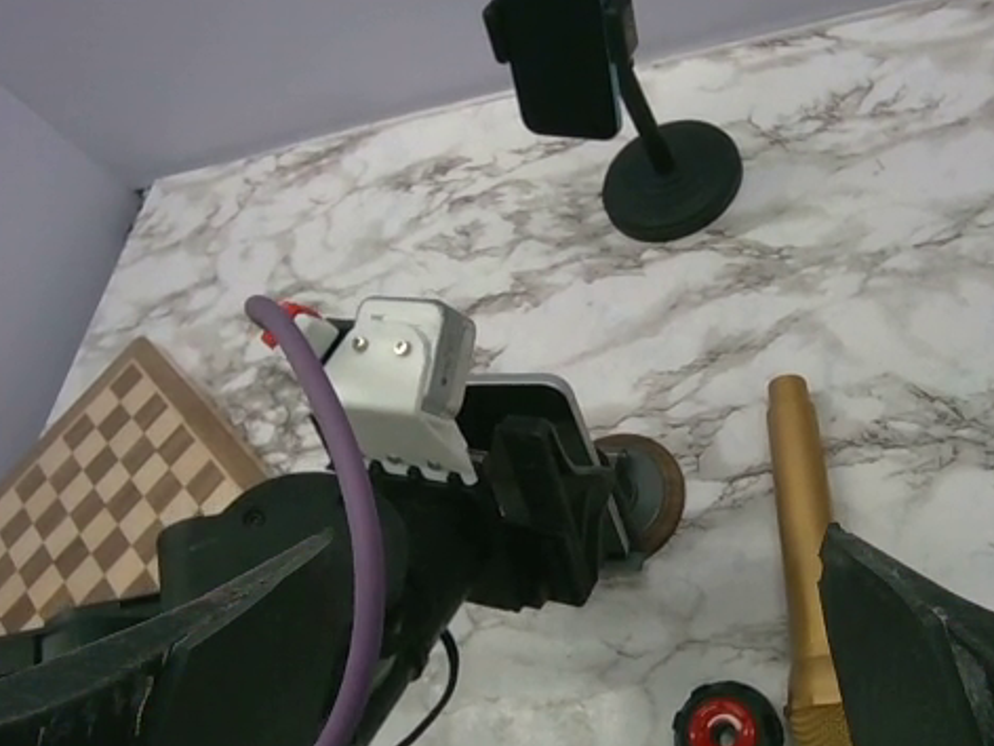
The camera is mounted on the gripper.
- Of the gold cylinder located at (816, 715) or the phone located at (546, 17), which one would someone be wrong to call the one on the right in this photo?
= the phone
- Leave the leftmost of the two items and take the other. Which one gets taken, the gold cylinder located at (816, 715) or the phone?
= the gold cylinder
